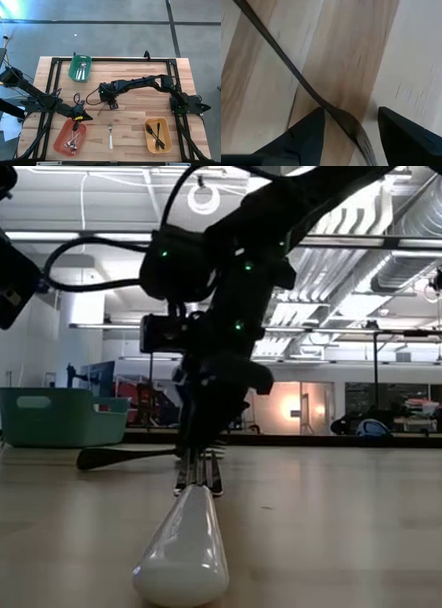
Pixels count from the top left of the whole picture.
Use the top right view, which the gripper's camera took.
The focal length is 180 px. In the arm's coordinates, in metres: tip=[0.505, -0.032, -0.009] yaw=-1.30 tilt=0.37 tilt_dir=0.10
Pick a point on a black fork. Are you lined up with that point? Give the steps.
Black fork: at (279, 55)
Going straight down, the gripper lands at: (351, 114)
Gap right in the image ≈ -0.042 m
Gap up in the image ≈ 0.033 m
Image right, in the arm's axes = (cos(yaw), sin(yaw)) = (cos(-1.30), sin(-1.30)) = (0.267, -0.964)
Image up, in the arm's axes = (-sin(yaw), cos(yaw)) = (0.964, 0.267)
Move = gap right × image right + gap up × image up = -0.042 × (0.267, -0.964) + 0.033 × (0.964, 0.267) = (0.021, 0.049) m
Goal = tip + move = (0.505, -0.032) + (0.021, 0.049) = (0.526, 0.017) m
Length of the move = √(0.021² + 0.049²) = 0.053 m
Lined up (within 0.02 m)? 0.053 ≥ 0.02, so no
